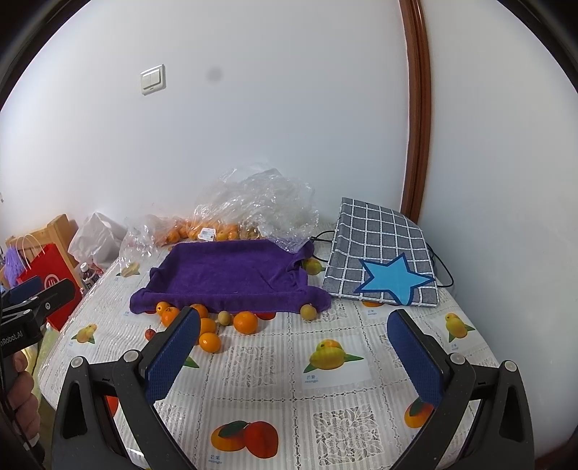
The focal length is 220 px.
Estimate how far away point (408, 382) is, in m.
0.241
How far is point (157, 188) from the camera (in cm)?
64.3
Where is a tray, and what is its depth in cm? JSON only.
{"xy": [231, 275], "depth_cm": 47.7}
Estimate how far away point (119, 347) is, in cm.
28.4
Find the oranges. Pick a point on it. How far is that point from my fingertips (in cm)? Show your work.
Where the fingertips would meet: pixel (294, 307), depth: about 12.9 cm
Oranges: pixel (246, 322), depth: about 33.7 cm
Ahead = object depth - fingertip depth = 33.7 - 12.9 = 20.8 cm
Right of the fingertips: about -7.6 cm
Down from the fingertips: about 8.6 cm
Distance = sqrt(ahead^2 + right^2 + down^2) = sqrt(20.8^2 + (-7.6)^2 + 8.6^2) = 23.8 cm
